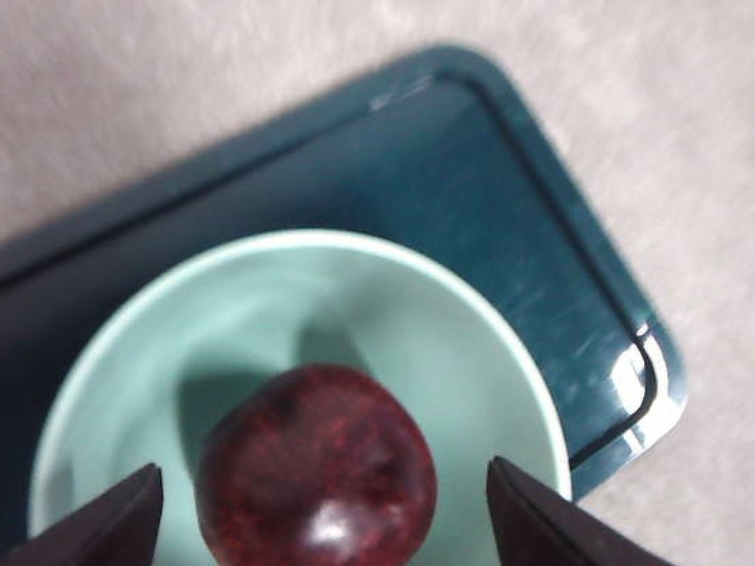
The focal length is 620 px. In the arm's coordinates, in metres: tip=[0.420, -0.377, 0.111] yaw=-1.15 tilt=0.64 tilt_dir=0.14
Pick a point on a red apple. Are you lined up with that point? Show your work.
Red apple: at (315, 477)
Spot straight below the gripper: (318, 479)
Offset right in the picture ~ 0.000 m
Offset up in the picture ~ 0.000 m
Picture right, in the arm's axes = (cos(yaw), sin(yaw)) = (cos(-1.15), sin(-1.15)) = (0.408, -0.913)
Picture up, in the arm's axes = (-sin(yaw), cos(yaw)) = (0.913, 0.408)
Move = offset right * picture right + offset up * picture up = 0.000 * (0.408, -0.913) + 0.000 * (0.913, 0.408) = (0.000, 0.000) m
New position = tip + move = (0.420, -0.377) + (0.000, 0.000) = (0.420, -0.377) m
Length of the move = sqrt(0.000**2 + 0.000**2) = 0.000 m
Lined up (within 0.02 m)? 0.000 < 0.02, so yes
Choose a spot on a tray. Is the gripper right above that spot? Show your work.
Tray: at (424, 156)
Spot straight below the gripper: (318, 479)
Offset right in the picture ~ 0.050 m
Offset up in the picture ~ 0.115 m
Picture right, in the arm's axes = (cos(yaw), sin(yaw)) = (cos(-1.15), sin(-1.15)) = (0.408, -0.913)
Picture up, in the arm's axes = (-sin(yaw), cos(yaw)) = (0.913, 0.408)
Move = offset right * picture right + offset up * picture up = 0.050 * (0.408, -0.913) + 0.115 * (0.913, 0.408) = (0.125, 0.001) m
New position = tip + move = (0.420, -0.377) + (0.125, 0.001) = (0.545, -0.376) m
Length of the move = sqrt(0.125**2 + 0.001**2) = 0.125 m
Lined up (within 0.02 m)? 0.125 >= 0.02, so no
